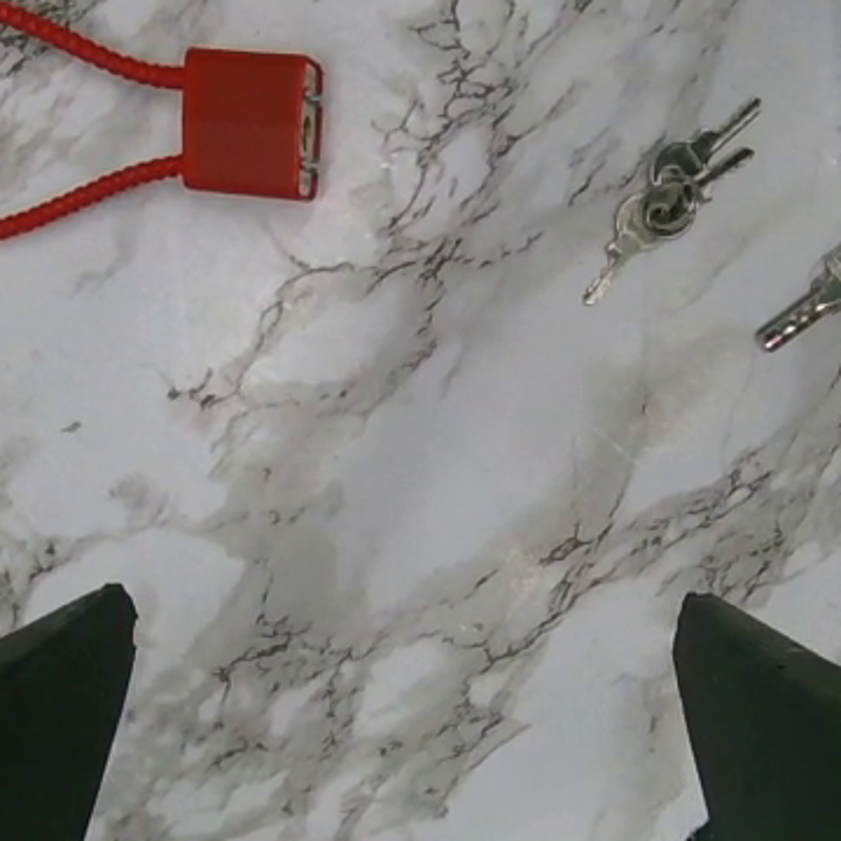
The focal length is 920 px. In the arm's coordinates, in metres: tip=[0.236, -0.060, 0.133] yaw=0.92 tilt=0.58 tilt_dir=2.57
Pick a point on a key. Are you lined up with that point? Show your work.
Key: pixel (634, 237)
Going straight down, the gripper lands at: (443, 447)
Offset right in the picture ≈ 0.052 m
Offset up in the picture ≈ 0.059 m
Picture right, in the arm's axes = (cos(yaw), sin(yaw)) = (cos(0.92), sin(0.92)) = (0.606, 0.796)
Picture up, in the arm's axes = (-sin(yaw), cos(yaw)) = (-0.796, 0.606)
Move = offset right × picture right + offset up × picture up = 0.052 × (0.606, 0.796) + 0.059 × (-0.796, 0.606) = (-0.015, 0.077) m
Target = tip + move = (0.236, -0.060) + (-0.015, 0.077) = (0.221, 0.017) m
Length of the move = √((-0.015)² + 0.077²) = 0.078 m
Lined up (within 0.02 m)? 0.078 ≥ 0.02, so no
